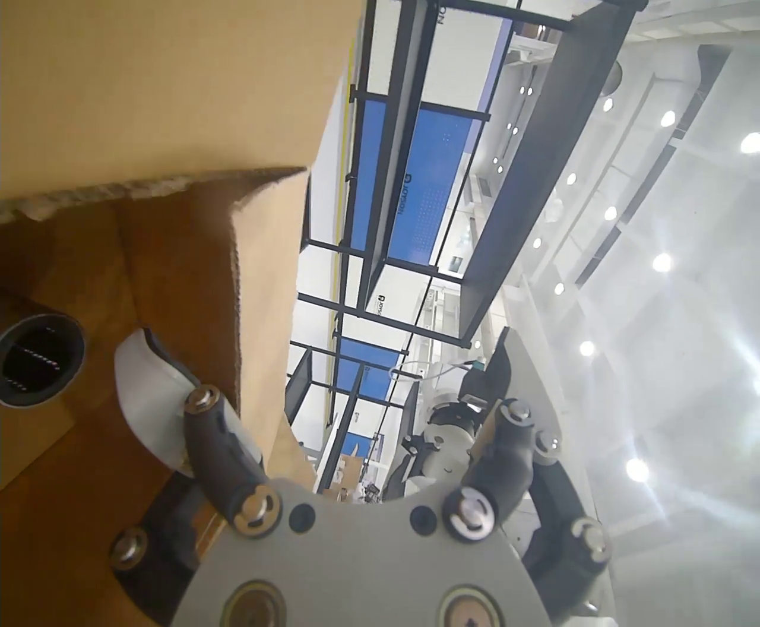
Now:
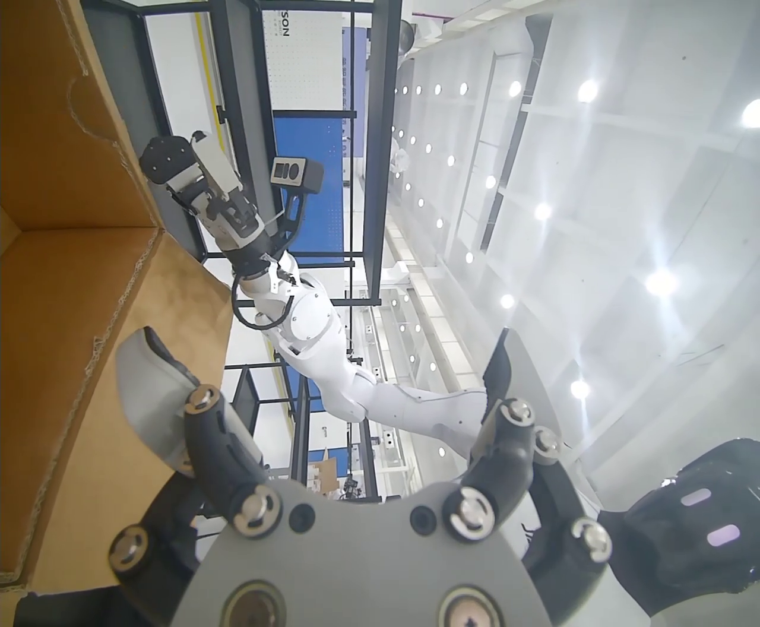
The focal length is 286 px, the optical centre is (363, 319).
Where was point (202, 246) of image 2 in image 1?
[307, 230]
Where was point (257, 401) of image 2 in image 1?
[310, 381]
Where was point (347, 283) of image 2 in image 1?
[421, 283]
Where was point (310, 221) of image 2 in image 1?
[403, 214]
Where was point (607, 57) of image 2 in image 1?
out of view
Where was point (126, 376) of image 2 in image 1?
on the gripper
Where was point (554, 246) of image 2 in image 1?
[664, 305]
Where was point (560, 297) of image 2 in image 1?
[652, 364]
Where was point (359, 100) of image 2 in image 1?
[493, 99]
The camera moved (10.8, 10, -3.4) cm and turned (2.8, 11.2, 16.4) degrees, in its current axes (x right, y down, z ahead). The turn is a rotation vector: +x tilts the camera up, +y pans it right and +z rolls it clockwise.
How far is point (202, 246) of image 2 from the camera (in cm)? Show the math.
In image 1: (307, 230)
Lens distortion: small
With the camera's turn undone = (307, 230) rotated by (-2.8, -11.2, -16.4) degrees = (225, 268)
Disparity in x = 225 - 202 = 23 px
Pixels from centre = 225 - 363 = -138 px
Depth = (focal length · move right - pixels from centre · move ahead) / disparity = (286 · 10.8 - (-138) · (-3.4)) / 23 = (3088.8 - 469.2) / 23 = 2619.6 / 23 = 113.9 cm
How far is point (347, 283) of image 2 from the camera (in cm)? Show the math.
In image 1: (421, 283)
Lens distortion: small
With the camera's turn undone = (421, 283) rotated by (-2.8, -11.2, -16.4) degrees = (355, 291)
Disparity in x = 355 - 347 = 8 px, too small to triangulate
Estimated depth ≈ 371.8 cm
